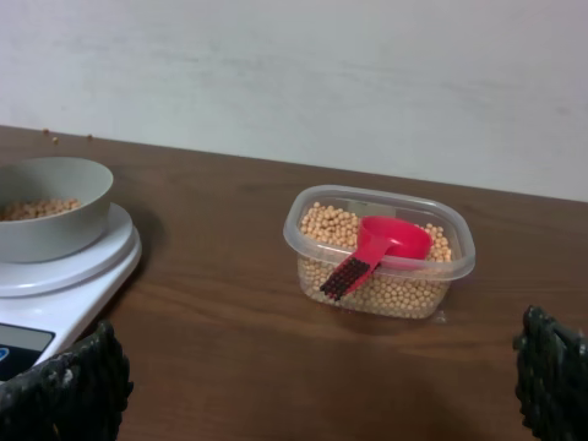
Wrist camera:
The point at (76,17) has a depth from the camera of 57.3 cm.
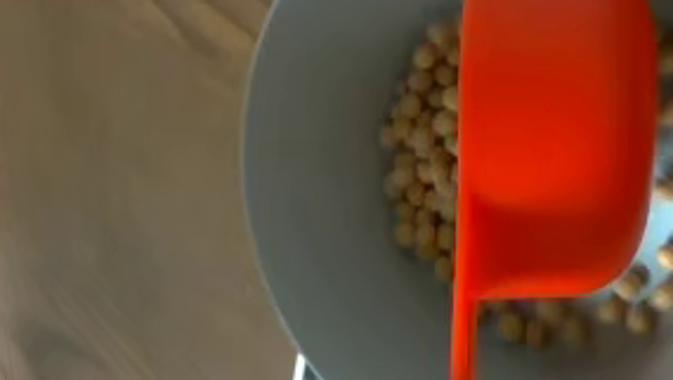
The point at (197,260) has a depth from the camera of 35.4 cm.
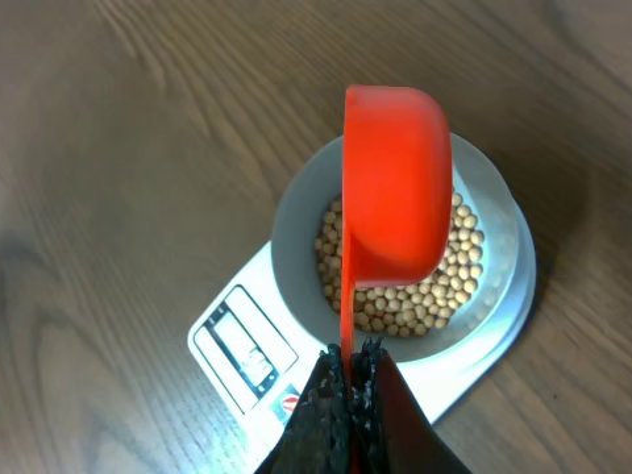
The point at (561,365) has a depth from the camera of 23.4 cm.
